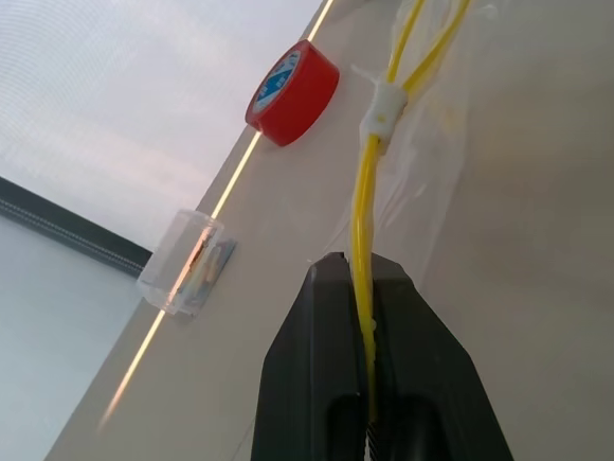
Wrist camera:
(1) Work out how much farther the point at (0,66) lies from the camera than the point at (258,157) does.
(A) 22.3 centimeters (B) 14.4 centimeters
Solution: B
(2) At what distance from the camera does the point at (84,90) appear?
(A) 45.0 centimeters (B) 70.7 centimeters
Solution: B
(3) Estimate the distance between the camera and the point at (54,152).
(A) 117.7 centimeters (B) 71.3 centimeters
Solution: B
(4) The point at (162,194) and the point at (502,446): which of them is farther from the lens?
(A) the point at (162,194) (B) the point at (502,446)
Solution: A
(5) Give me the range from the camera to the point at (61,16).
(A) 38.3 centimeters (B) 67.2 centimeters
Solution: B
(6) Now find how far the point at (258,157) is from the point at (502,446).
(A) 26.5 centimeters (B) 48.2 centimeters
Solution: B
